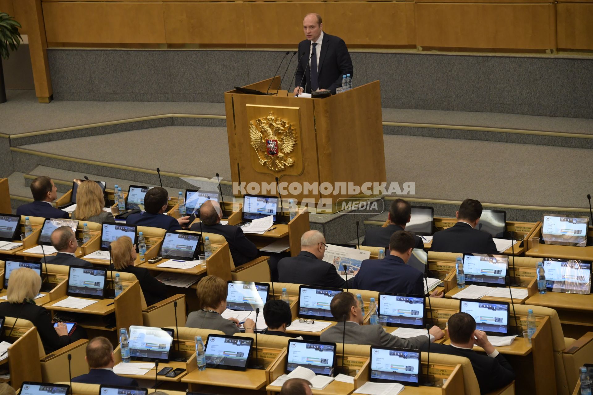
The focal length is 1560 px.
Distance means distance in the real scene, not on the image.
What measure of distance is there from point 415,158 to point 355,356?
903 cm

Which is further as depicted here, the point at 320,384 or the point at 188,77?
the point at 188,77

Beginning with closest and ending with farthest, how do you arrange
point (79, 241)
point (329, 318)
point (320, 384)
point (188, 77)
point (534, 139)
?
point (320, 384)
point (329, 318)
point (79, 241)
point (534, 139)
point (188, 77)

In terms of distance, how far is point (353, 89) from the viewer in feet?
44.8

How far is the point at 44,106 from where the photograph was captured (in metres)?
22.4

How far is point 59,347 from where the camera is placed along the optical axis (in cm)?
968

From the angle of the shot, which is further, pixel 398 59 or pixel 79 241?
pixel 398 59

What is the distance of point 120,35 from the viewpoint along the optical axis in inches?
883

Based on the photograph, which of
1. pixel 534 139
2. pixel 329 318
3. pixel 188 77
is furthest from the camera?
pixel 188 77

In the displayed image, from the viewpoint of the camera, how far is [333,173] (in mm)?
13336

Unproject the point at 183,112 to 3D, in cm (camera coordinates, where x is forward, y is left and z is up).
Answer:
(2109, 153, 115)

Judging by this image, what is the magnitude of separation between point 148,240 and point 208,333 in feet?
12.0

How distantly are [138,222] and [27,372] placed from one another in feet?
12.9

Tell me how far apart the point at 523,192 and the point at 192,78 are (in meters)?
8.54

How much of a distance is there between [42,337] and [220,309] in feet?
3.94

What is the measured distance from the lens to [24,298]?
959 cm

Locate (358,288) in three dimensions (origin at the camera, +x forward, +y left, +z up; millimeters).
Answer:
(10016, -395, -582)

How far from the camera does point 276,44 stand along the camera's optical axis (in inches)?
832

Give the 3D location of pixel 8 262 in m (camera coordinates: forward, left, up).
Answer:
(11.22, 2.07, -0.46)

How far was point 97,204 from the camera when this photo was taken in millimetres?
13258

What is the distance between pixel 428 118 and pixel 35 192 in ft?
21.1

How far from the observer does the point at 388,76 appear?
64.4 feet
